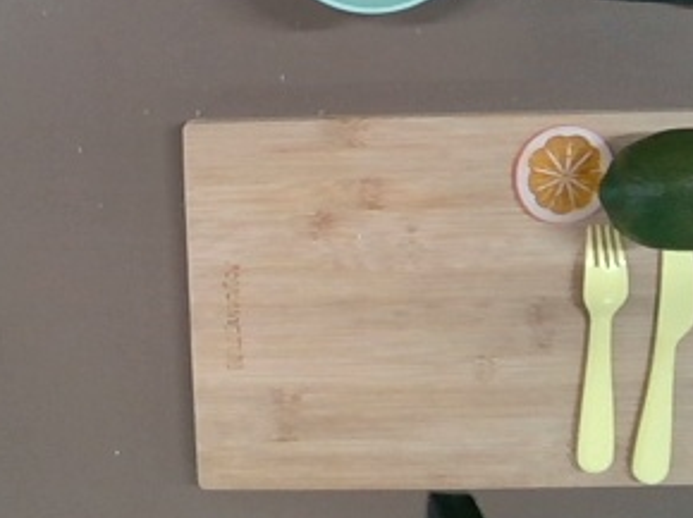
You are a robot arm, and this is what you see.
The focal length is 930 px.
(1) Estimate how far from the lens the spot at pixel (156, 402) is. Measure in metres.
Solution: 0.598
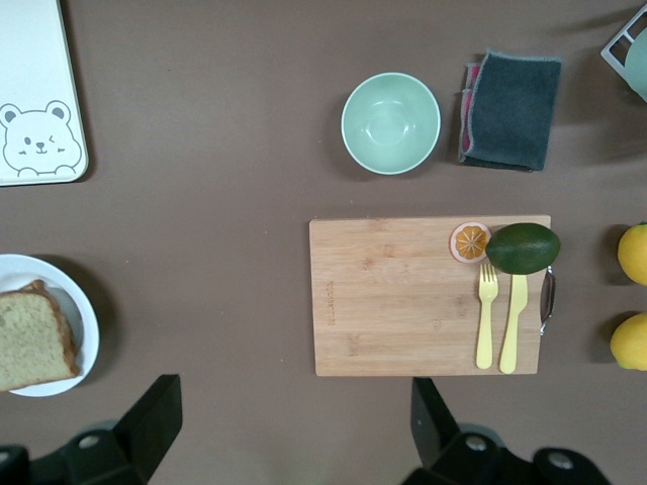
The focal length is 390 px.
(2) Estimate how far from the lens the spot at pixel (63, 316) is. Measure in metres.
Solution: 0.573
